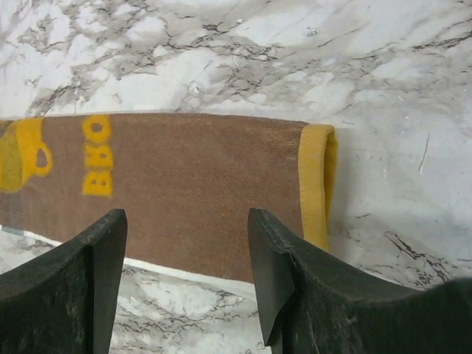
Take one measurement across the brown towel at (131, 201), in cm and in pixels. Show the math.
Physical span ≈ 12.1 cm
Edge pixels: (127, 254), (139, 114)
Span in the image = √((139 − 127)² + (254 − 114)²) = 141 px
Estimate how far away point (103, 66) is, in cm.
34.9
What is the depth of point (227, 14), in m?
0.28
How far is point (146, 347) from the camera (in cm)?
31.0
